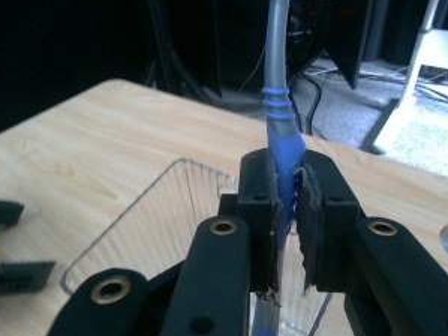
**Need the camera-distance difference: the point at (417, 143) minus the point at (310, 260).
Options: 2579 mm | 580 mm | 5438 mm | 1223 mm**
1223 mm

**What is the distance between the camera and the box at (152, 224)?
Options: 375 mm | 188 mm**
188 mm

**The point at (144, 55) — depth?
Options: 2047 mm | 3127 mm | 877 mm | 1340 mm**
1340 mm

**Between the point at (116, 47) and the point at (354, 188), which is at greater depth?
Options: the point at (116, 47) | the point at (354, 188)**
the point at (116, 47)

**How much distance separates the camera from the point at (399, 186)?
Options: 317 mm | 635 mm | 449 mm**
317 mm

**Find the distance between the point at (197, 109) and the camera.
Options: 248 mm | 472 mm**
472 mm

